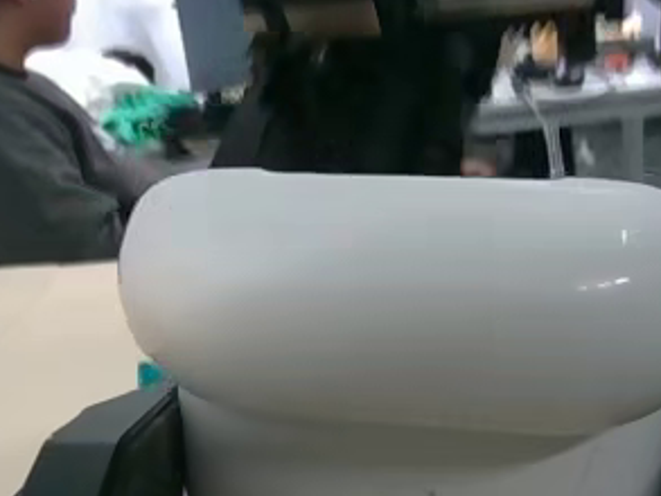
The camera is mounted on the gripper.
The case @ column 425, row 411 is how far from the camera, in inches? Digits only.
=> 3.0
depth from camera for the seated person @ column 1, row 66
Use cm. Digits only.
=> 98.4
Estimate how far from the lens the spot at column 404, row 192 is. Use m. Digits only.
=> 0.081
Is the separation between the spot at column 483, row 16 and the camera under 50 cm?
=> Yes.
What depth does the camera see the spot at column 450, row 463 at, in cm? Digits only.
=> 8.3
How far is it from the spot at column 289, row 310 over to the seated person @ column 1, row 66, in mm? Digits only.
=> 991
